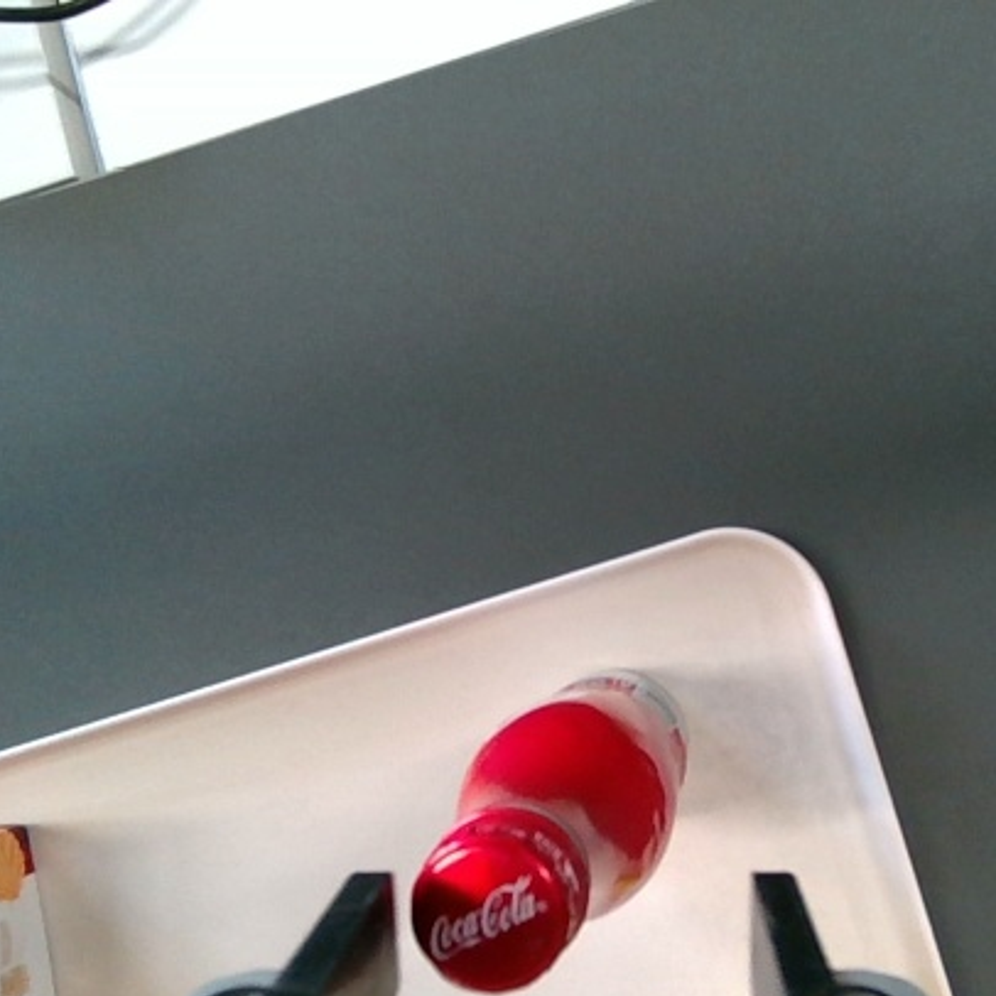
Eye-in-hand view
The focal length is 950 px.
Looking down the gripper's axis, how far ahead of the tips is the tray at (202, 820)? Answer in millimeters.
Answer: Approximately 182 mm.
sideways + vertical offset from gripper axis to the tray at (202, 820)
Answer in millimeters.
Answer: 143 mm to the left, 55 mm down.
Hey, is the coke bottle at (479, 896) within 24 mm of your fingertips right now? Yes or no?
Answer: Yes.
